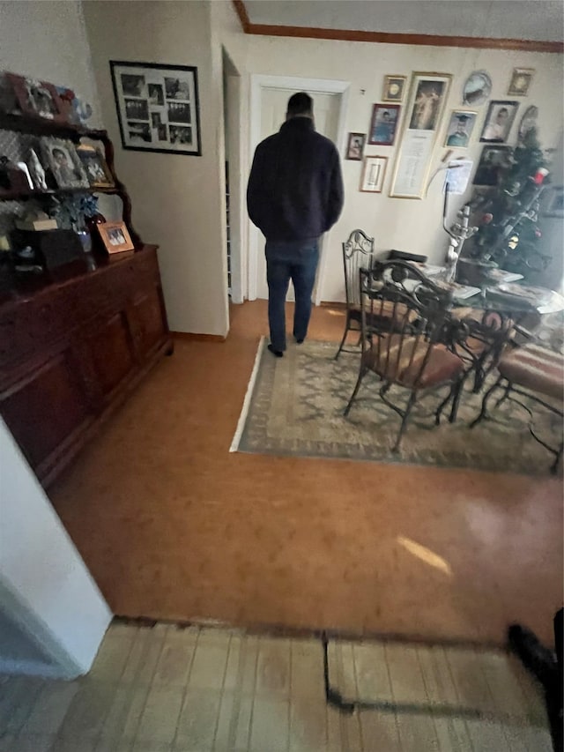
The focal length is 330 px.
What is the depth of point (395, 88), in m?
2.502
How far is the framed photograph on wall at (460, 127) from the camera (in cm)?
262.3
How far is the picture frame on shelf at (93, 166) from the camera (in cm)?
172.9
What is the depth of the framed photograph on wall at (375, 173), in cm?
277.9
